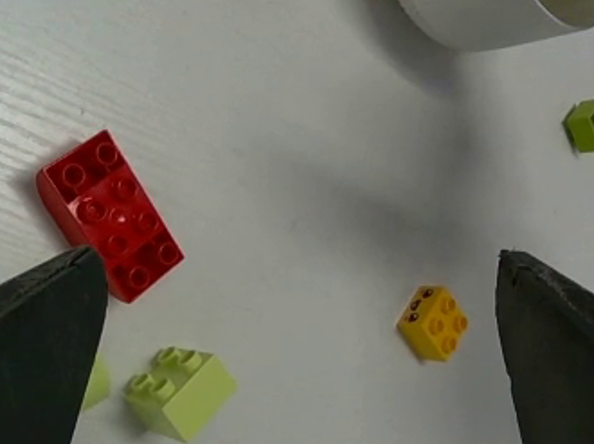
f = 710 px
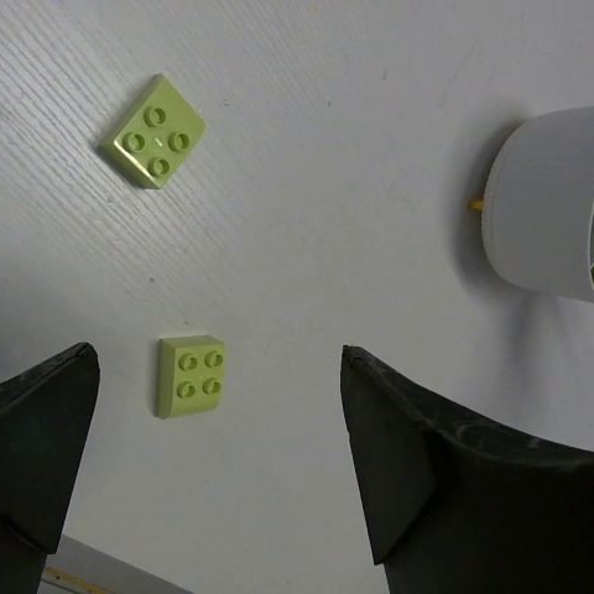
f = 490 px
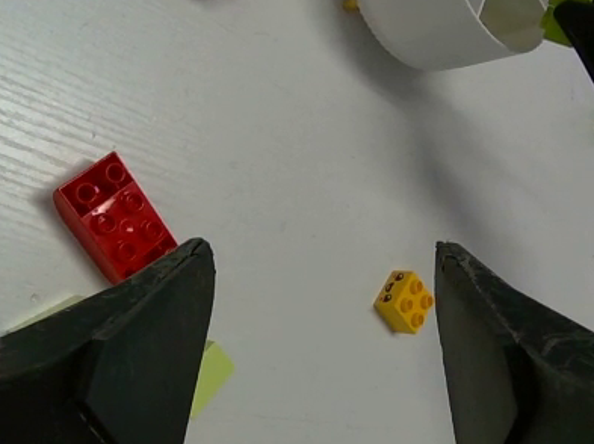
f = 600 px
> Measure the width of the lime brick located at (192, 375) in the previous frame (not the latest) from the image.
Just about 1.5in.
